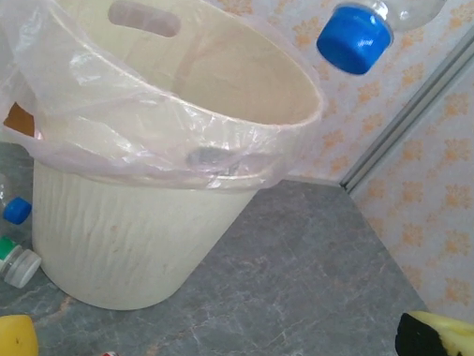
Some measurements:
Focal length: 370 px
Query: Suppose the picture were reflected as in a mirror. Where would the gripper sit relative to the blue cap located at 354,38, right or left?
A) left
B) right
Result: B
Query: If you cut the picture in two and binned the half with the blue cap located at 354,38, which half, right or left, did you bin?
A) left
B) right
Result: B
